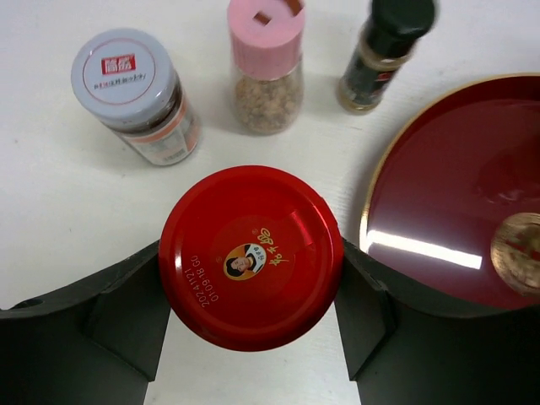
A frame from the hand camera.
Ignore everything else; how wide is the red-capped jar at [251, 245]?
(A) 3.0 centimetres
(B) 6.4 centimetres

B

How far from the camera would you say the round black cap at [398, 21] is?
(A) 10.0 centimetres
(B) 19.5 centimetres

B

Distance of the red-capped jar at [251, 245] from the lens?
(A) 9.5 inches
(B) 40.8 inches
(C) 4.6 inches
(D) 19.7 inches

C

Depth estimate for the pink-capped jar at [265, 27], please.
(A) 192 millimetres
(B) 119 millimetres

A

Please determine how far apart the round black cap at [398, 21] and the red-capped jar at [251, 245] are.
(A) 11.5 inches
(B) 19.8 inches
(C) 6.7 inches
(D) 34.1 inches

C

